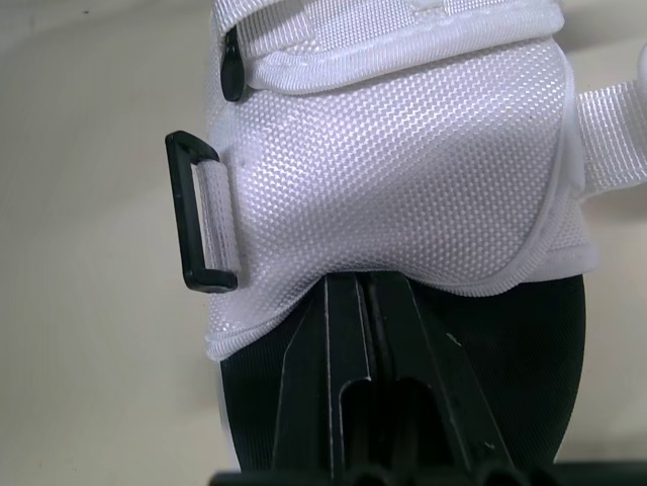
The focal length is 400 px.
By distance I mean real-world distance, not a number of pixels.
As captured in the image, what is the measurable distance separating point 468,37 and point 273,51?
4.2cm

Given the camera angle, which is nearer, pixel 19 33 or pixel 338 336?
pixel 338 336

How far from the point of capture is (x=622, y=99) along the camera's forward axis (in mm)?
84

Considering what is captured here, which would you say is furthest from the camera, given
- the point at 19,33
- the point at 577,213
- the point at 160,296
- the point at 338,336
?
the point at 19,33

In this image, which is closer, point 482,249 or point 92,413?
point 482,249

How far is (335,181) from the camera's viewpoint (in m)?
0.08

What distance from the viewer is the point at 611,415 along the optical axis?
100 millimetres

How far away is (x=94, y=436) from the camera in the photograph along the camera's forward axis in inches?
4.07

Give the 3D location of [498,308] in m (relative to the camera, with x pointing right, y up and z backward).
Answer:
(0.040, -0.015, -0.089)

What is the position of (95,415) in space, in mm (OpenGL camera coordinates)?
(-62, -46, -106)

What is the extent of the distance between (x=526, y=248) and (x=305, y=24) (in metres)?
0.07

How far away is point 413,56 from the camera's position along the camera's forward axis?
3.22 inches

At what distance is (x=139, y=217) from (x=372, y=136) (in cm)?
8.6

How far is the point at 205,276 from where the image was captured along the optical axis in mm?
70

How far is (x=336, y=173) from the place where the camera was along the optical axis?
8.0 centimetres

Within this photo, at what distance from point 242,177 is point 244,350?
0.04 m

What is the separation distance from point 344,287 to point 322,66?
47 mm

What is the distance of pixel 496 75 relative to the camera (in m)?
0.08

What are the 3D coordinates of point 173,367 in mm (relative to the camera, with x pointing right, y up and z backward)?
(-43, -34, -110)

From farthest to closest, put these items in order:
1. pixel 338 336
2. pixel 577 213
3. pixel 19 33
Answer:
pixel 19 33, pixel 577 213, pixel 338 336

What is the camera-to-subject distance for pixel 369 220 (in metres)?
0.08

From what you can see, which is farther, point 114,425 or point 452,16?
point 114,425

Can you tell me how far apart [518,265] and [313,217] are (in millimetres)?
44
